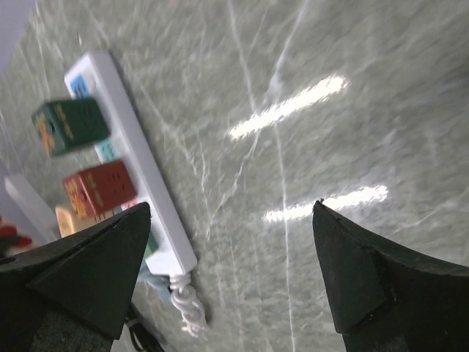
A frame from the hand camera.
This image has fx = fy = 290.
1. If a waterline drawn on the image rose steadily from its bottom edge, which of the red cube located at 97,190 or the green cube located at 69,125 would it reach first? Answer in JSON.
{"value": "the red cube"}
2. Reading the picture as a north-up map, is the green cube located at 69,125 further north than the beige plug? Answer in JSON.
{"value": "yes"}
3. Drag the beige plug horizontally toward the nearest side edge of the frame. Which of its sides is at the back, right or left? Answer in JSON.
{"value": "right"}
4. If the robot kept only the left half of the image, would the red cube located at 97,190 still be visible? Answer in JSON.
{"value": "yes"}
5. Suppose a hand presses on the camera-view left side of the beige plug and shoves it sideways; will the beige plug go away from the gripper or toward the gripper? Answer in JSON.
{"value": "toward the gripper"}
